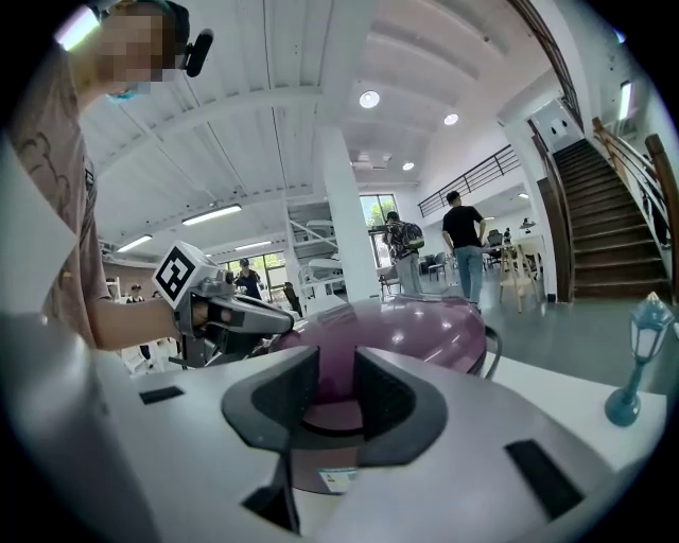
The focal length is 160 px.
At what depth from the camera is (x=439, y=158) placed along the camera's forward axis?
5515 millimetres

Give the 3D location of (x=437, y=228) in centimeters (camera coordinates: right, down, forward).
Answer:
(504.5, -204.7, 738.8)

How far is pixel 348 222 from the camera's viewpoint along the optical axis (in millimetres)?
1411

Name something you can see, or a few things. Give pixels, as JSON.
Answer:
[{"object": "blue glass ornament", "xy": [641, 361]}, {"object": "purple dome", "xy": [424, 325]}]

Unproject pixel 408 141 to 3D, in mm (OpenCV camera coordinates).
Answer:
(2880, -5261, 5328)

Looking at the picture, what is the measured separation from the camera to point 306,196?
9.936 ft

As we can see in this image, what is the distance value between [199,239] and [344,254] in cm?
493.8

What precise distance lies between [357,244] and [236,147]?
6.706 feet

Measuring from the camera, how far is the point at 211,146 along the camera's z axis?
140.7cm

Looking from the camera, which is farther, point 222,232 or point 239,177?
point 222,232

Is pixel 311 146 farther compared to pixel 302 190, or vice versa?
pixel 302 190

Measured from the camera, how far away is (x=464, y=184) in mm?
4950

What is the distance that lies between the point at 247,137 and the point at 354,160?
210.44 inches

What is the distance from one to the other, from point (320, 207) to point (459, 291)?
298.1 cm

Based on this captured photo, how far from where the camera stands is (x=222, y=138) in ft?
4.461

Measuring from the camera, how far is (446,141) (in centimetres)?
484.3

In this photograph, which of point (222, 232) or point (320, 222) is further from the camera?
point (222, 232)

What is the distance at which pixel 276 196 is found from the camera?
293.4 cm
